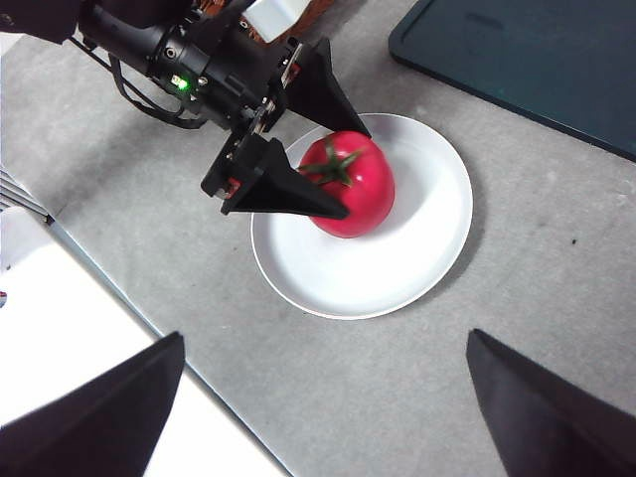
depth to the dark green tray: 37 cm
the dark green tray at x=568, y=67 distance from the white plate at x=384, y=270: 23 cm
